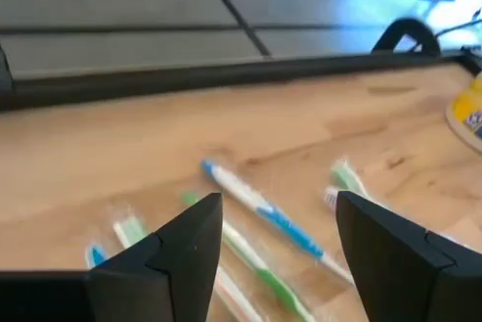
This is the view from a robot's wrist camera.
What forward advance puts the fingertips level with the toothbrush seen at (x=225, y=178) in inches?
approximately 5.5 inches

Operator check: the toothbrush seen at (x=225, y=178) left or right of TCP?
left

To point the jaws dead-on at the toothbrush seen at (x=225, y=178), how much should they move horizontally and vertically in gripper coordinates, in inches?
1.4 inches to the left, 2.2 inches down

